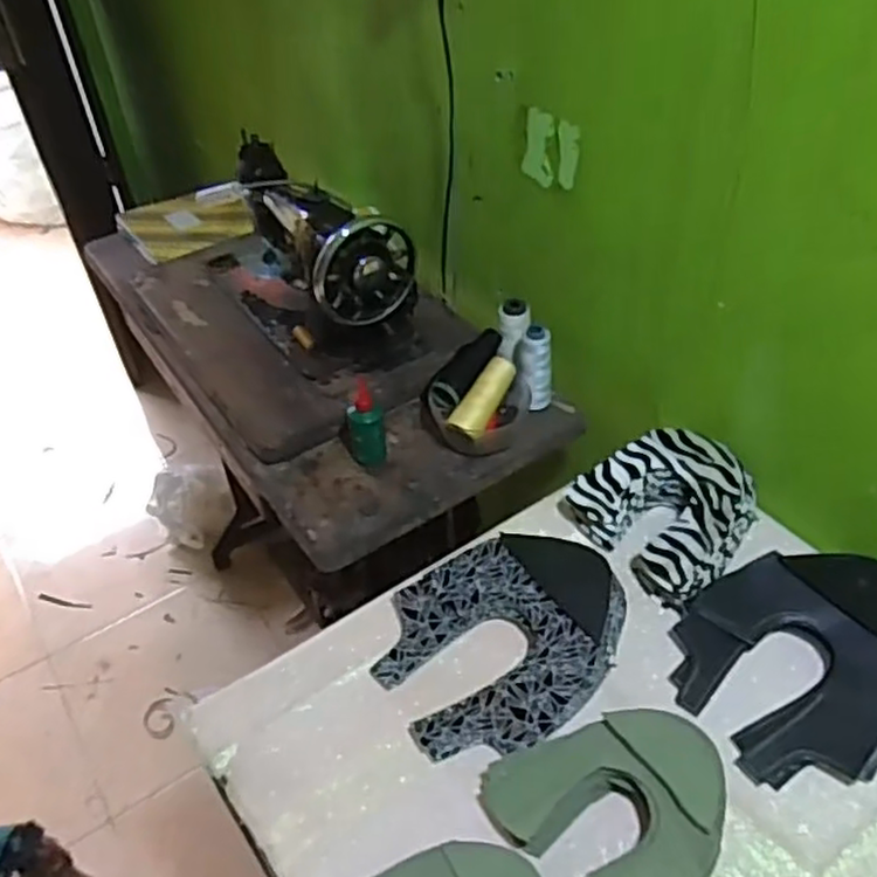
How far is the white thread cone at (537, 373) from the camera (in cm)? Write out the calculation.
Edge pixels: (534, 324), (536, 411)
Real size ~ 11.0 cm
Apparent size = sqrt((536 - 534)**2 + (411 - 324)**2) = 87 px
Focal length ~ 810 px
Depth = focal length * real size / apparent size = 810 * 11.0 / 87 = 102.4 cm
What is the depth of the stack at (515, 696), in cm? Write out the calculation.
Edge pixels: (373, 665), (612, 663)
Real size ~ 22.7 cm
Apparent size = sqrt((612 - 373)**2 + (665 - 663)**2) = 239 px
Depth = focal length * real size / apparent size = 810 * 22.7 / 239 = 76.9 cm
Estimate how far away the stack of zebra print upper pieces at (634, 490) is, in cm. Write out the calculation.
Edge pixels: (608, 455), (724, 572)
Real size ~ 17.5 cm
Apparent size = sqrt((724 - 608)**2 + (572 - 455)**2) = 165 px
Depth = focal length * real size / apparent size = 810 * 17.5 / 165 = 85.9 cm
